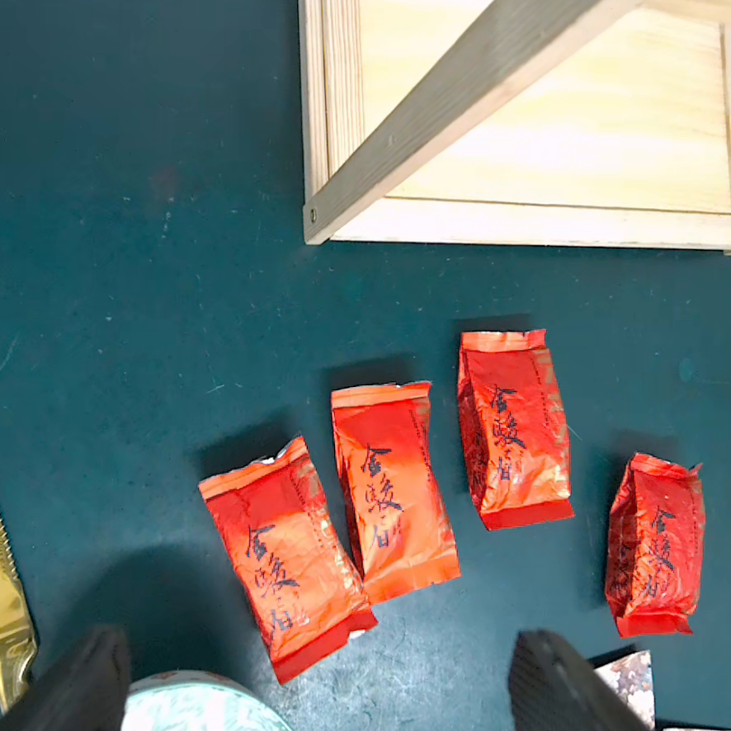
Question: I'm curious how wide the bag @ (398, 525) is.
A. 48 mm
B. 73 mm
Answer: A. 48 mm

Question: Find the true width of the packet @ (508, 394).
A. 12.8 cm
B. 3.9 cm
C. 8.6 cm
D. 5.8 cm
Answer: D. 5.8 cm

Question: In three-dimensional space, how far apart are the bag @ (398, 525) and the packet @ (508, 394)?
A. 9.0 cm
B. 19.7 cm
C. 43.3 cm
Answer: A. 9.0 cm

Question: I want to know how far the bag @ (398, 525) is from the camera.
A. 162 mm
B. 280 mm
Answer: B. 280 mm

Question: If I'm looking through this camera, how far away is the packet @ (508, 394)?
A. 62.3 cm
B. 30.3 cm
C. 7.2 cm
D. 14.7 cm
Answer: B. 30.3 cm

